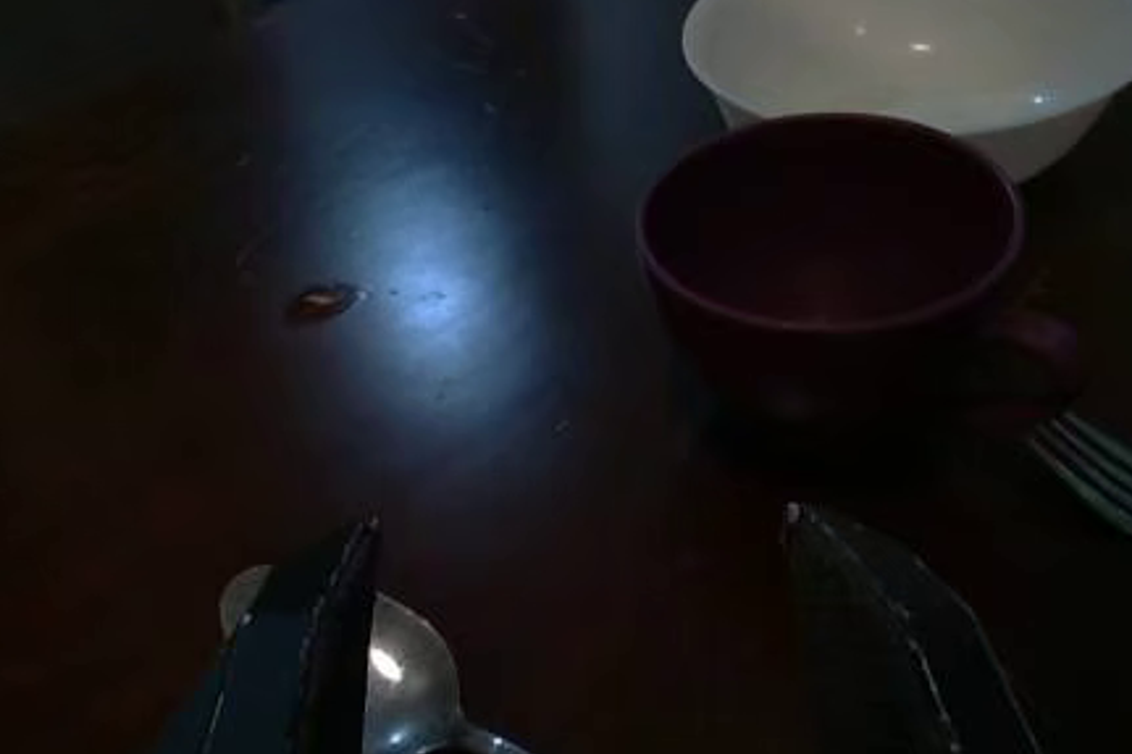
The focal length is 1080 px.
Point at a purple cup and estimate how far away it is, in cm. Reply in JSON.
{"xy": [831, 258], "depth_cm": 32.3}
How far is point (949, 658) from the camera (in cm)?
7.8
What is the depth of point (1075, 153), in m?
0.38
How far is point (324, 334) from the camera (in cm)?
38.2
